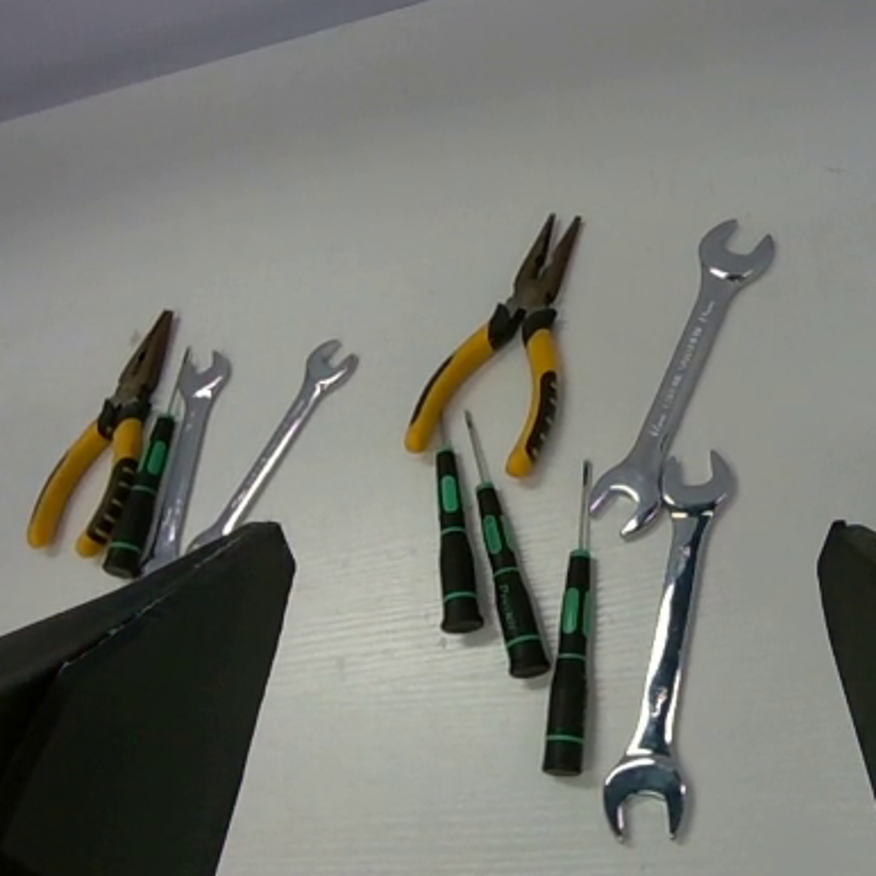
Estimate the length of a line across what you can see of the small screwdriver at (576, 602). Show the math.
Real size ≈ 14.3 cm
Opposite edges: (561, 775), (589, 463)
Size in the image = √((589 - 561)² + (775 - 463)²) = 313 px
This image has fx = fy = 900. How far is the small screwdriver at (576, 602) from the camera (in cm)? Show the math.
Depth = focal length × real size / size in the image = 900 × 14.3 / 313 = 41.1 cm
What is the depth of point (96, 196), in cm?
64.7
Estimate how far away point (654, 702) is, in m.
0.374
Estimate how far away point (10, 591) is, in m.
0.500
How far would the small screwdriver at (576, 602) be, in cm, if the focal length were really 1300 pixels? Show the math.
Depth = focal length × real size / size in the image = 1300 × 14.3 / 313 = 59.4 cm
